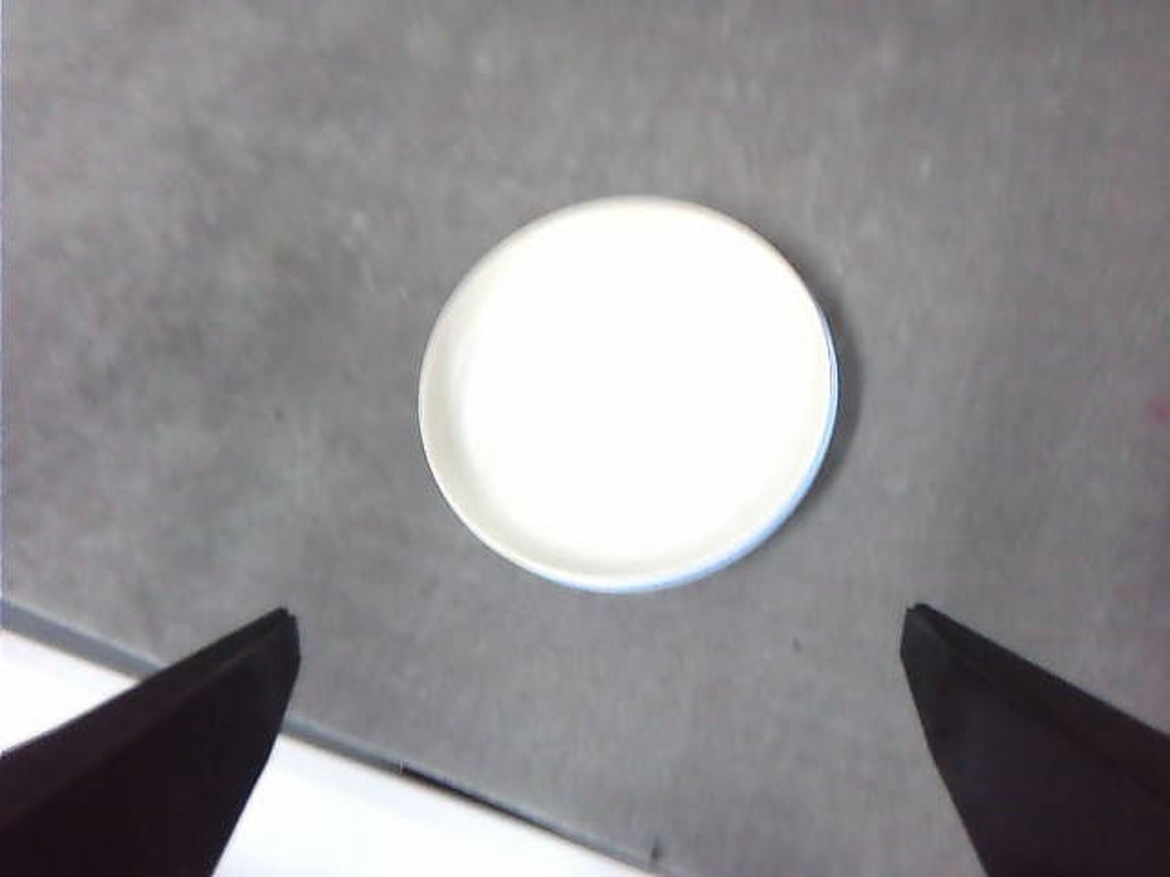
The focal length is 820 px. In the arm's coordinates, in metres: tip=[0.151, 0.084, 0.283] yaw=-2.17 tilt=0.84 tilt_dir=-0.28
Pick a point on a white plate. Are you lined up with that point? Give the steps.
White plate: pixel (627, 384)
Where the gripper would land if lowered vertically: (801, 742)
Error right in the image ≈ -0.070 m
Error up in the image ≈ 0.174 m
Image right, in the arm's axes = (cos(yaw), sin(yaw)) = (cos(-2.17), sin(-2.17)) = (-0.564, -0.826)
Image up, in the arm's axes = (-sin(yaw), cos(yaw)) = (0.826, -0.564)
Move = error right × image right + error up × image up = -0.070 × (-0.564, -0.826) + 0.174 × (0.826, -0.564) = (0.183, -0.040) m
New position = tip + move = (0.151, 0.084) + (0.183, -0.040) = (0.334, 0.044) m
Distance to move = √(0.183² + (-0.040)²) = 0.187 m
Lined up (within 0.02 m)? 0.187 ≥ 0.02, so no
